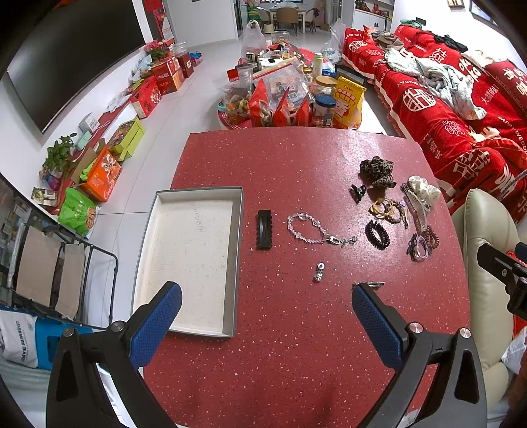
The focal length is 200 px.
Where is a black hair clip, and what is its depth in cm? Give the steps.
Location: (264, 228)
Endpoints: (264, 209), (264, 250)
Span in the image = 250 − 209 = 41 px
Real span ≈ 8.2 cm
Depth = focal length × real span / span in the image = 200 × 8.2 / 41 = 40.0 cm
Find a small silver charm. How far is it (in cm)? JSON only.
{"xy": [318, 272], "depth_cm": 35.7}
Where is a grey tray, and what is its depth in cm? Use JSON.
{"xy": [234, 263], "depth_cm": 37.2}
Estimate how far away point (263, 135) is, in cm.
52.9
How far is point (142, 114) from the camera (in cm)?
160.7
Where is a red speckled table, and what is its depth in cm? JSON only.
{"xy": [296, 158], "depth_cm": 48.4}
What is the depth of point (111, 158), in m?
1.161
